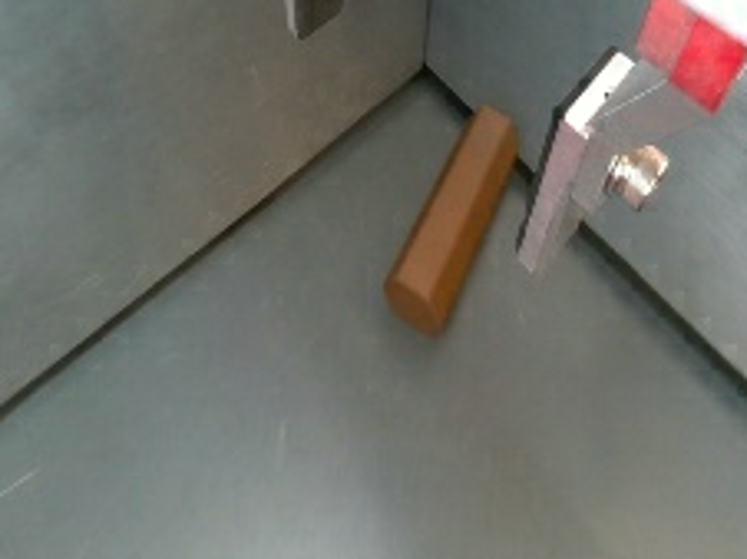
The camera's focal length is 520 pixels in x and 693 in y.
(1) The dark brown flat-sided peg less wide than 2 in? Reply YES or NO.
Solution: YES.
